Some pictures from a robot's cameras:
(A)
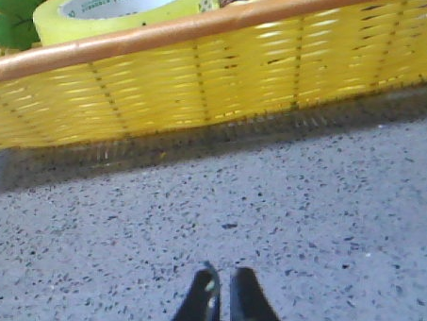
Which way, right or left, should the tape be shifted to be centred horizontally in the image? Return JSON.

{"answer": "right"}

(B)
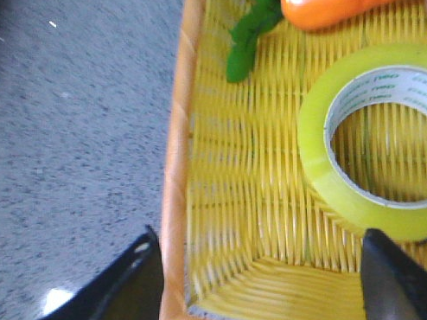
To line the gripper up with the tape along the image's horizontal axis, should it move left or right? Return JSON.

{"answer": "right"}

